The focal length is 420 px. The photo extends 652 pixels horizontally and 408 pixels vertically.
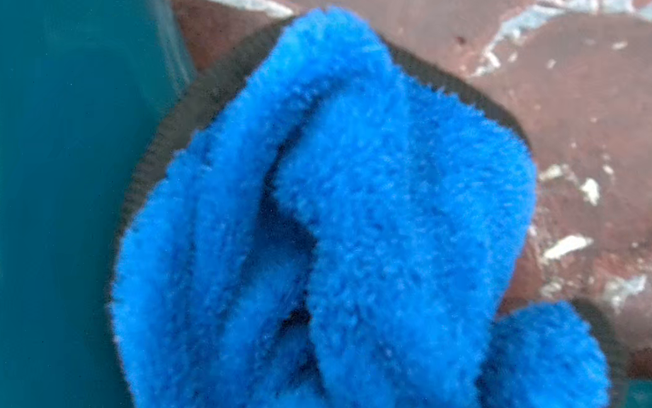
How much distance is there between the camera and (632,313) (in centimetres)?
10.5

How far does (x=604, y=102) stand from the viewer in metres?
0.100

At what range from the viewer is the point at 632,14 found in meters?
0.097

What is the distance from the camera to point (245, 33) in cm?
11.4

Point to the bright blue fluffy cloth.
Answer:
(363, 314)

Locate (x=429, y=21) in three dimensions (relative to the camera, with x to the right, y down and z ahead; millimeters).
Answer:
(25, -41, 105)

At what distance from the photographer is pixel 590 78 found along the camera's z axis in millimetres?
100

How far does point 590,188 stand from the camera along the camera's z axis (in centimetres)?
10.3

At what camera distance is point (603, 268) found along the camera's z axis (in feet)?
0.343

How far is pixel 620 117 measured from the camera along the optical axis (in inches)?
3.92
